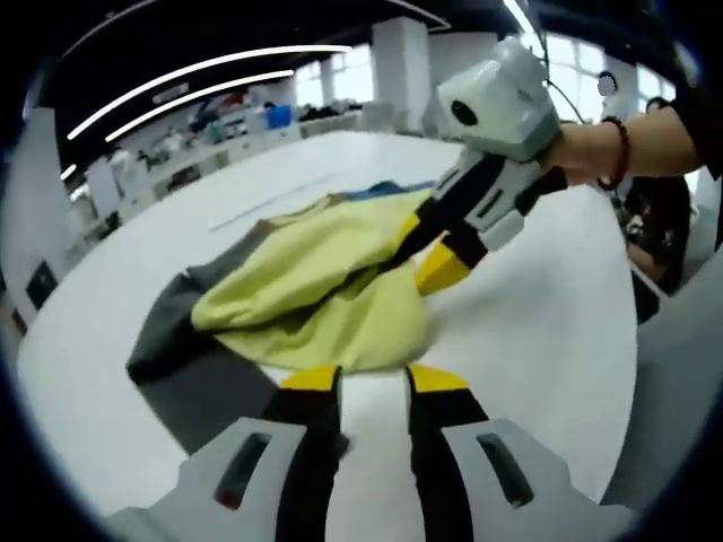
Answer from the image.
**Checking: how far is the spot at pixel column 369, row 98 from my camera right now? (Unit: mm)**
4172 mm

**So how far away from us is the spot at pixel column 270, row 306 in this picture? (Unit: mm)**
169 mm

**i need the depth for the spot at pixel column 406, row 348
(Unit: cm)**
15.5 cm

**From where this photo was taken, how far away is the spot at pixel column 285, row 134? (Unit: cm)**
201.3 cm

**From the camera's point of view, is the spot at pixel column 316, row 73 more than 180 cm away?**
yes

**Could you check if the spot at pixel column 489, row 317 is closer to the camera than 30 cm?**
yes

